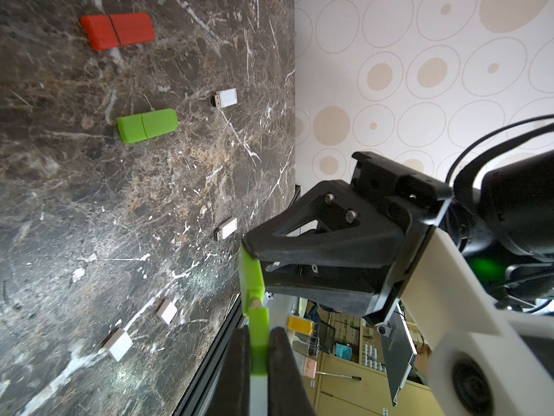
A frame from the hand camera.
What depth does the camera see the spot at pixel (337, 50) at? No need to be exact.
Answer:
around 24 in
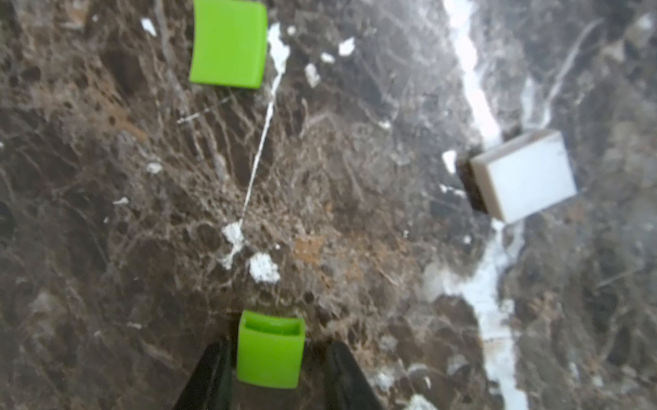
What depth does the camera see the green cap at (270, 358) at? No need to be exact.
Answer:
around 4 in
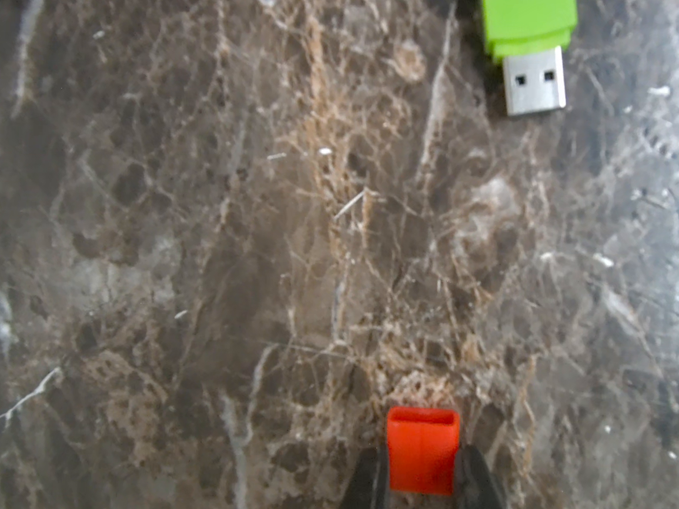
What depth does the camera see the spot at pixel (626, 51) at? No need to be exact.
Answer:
around 3 in
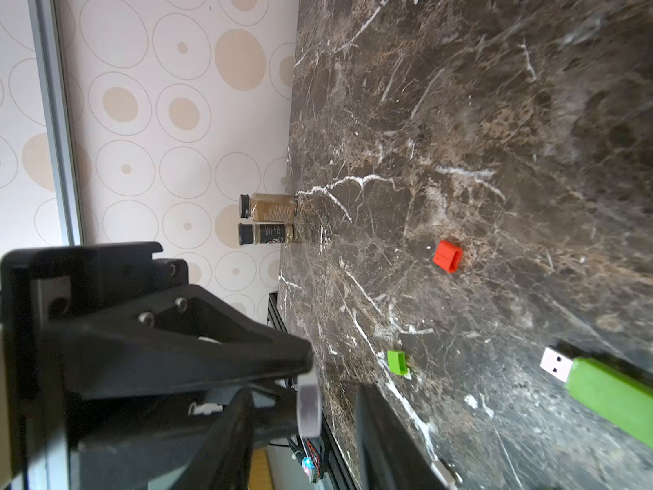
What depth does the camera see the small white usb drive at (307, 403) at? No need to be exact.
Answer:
around 4 in
